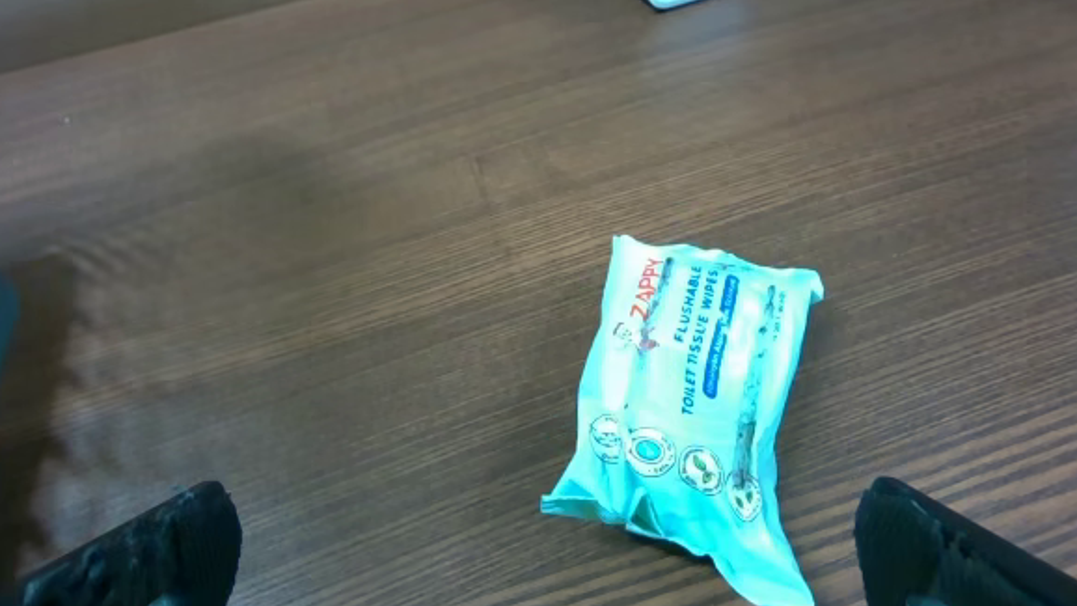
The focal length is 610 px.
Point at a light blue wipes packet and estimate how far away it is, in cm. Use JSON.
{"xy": [692, 360], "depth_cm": 19.1}
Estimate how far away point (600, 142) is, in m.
0.327
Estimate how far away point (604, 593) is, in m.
0.182
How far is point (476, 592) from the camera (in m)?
0.187
